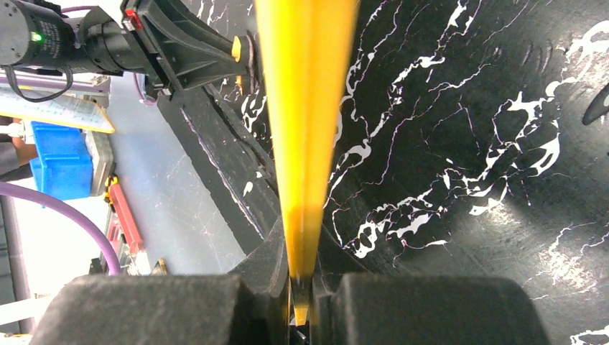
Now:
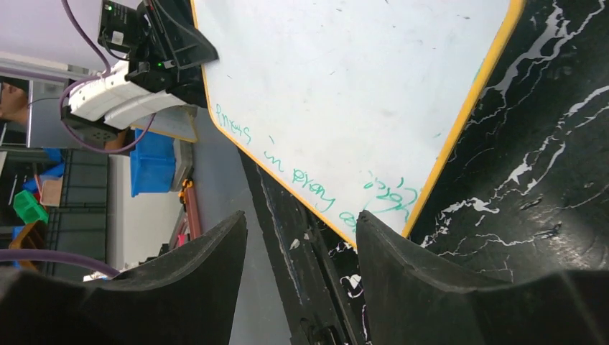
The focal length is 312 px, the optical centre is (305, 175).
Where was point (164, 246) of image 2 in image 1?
[93, 261]
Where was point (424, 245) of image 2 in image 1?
[381, 124]
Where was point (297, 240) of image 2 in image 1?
[250, 182]
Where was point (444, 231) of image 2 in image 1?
[399, 101]
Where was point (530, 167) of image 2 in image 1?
[464, 8]
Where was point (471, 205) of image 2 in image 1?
[418, 65]
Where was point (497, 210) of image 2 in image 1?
[443, 60]
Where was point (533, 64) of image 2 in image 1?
out of view
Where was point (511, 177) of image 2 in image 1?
[450, 24]
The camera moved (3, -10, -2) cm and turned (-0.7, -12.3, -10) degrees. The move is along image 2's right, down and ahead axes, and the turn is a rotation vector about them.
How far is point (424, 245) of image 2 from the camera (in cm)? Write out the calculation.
Match in image 1: (381, 124)
Lens distortion: small
With the camera's turn undone = (381, 124) rotated by (0.7, 12.3, 10) degrees = (466, 137)
Parallax in y = 137 - 245 = -108 px
Pixels from centre = 137 - 175 = -38 px
Depth = (focal length * move down - pixels from centre * move ahead) / parallax = (312 * (-10) - (-38) * (-2)) / (-108) = (-3120 - 76) / (-108) = -3196 / (-108) = 29.6 cm
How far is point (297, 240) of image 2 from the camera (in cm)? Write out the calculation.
Match in image 1: (250, 182)
Lens distortion: small
With the camera's turn undone = (250, 182) rotated by (0.7, 12.3, 10) degrees = (317, 174)
Parallax in y = 174 - 240 = -66 px
Pixels from centre = 174 - 175 = -1 px
Depth = (focal length * move down - pixels from centre * move ahead) / parallax = (312 * (-10) - (-1) * (-2)) / (-66) = (-3120 - 2) / (-66) = -3122 / (-66) = 47.3 cm
